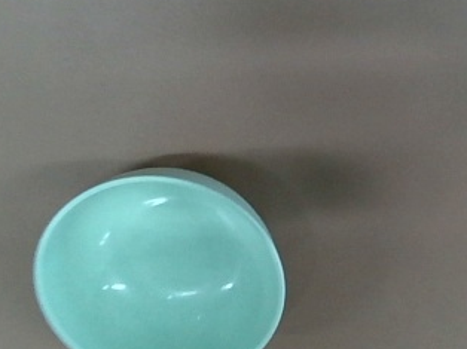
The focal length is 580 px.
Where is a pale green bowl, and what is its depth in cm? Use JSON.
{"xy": [161, 279], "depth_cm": 35.7}
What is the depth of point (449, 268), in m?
0.369
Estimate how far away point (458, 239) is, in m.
0.361
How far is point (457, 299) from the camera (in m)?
0.378
